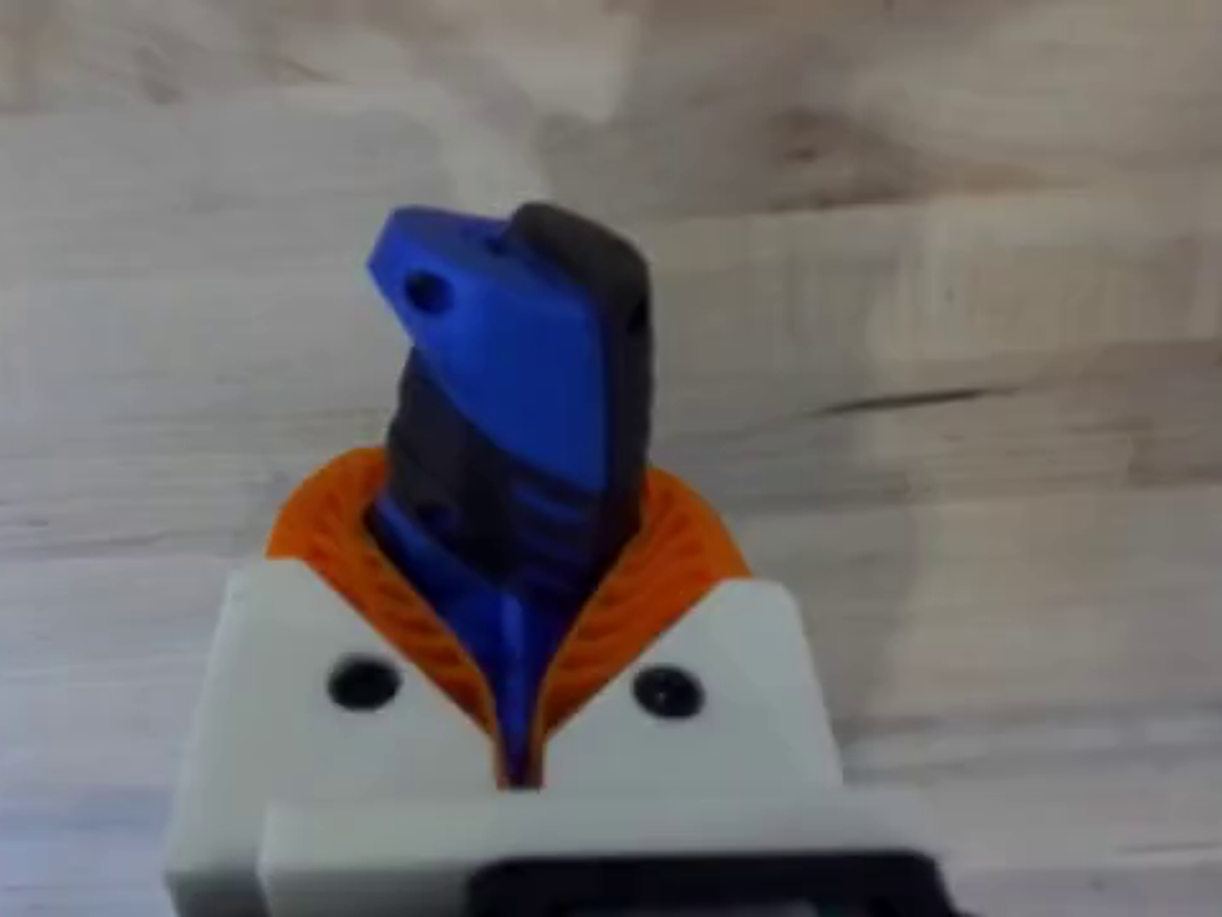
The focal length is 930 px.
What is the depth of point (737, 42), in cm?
24.9
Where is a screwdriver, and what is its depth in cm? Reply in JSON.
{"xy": [515, 383], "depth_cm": 16.4}
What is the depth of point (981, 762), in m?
0.317
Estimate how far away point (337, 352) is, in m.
0.280
